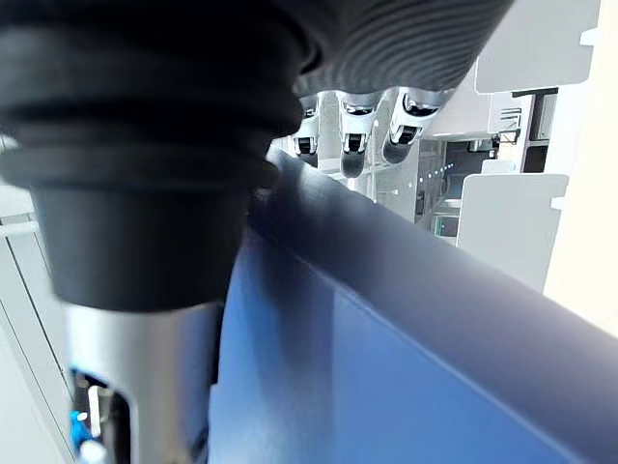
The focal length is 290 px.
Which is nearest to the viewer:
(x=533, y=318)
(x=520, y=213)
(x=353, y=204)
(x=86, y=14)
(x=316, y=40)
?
(x=86, y=14)

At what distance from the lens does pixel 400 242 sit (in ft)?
0.333

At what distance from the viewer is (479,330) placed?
0.070m

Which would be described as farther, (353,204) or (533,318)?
(353,204)

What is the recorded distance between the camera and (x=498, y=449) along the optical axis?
0.061 m

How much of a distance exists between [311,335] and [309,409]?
0.095 feet

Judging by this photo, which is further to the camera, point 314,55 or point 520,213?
point 520,213

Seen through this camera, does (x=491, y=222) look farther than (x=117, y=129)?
Yes

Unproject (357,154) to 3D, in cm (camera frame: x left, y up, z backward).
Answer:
(-3.1, 4.8, -15.7)

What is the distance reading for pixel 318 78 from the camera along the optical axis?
88 mm

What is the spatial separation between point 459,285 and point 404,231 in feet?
0.097

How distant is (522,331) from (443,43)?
3.05 inches

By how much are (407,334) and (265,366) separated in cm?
5.7

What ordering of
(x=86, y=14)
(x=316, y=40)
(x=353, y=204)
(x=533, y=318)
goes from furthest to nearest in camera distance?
(x=353, y=204) → (x=533, y=318) → (x=316, y=40) → (x=86, y=14)

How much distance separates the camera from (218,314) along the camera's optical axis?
0.065 m

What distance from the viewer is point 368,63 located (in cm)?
8.3

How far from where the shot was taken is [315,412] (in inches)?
3.59

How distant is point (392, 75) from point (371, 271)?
0.061 metres

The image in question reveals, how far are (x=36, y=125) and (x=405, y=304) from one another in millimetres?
79

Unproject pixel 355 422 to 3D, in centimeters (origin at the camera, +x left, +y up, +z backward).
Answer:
(-1.5, -4.9, -7.9)

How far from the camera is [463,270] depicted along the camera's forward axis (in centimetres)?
9.4

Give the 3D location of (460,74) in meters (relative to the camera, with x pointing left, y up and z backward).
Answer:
(-0.052, 0.055, -0.095)

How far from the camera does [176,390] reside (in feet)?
0.189
